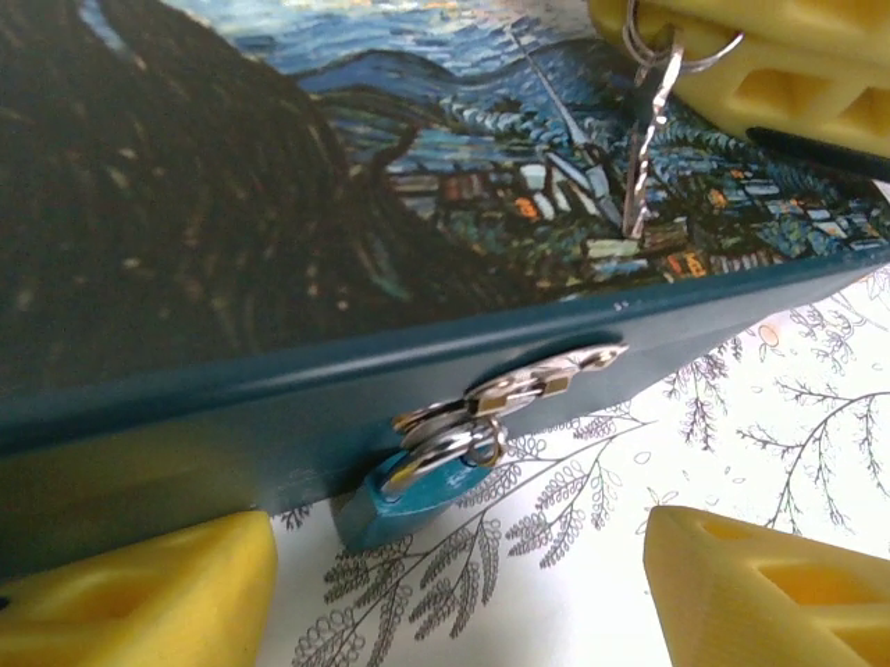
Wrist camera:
If this shot were displayed unmirrored, unlike a selfie preview, is the slim silver key seen at 640,160 on the left or right of the small bluish padlock seen at 417,489? Answer: right
Suppose a pointer is wrongly resting on the slim silver key seen at 640,160 instead of the small bluish padlock seen at 417,489. To fix it, should it slide right or left in the picture? Answer: left
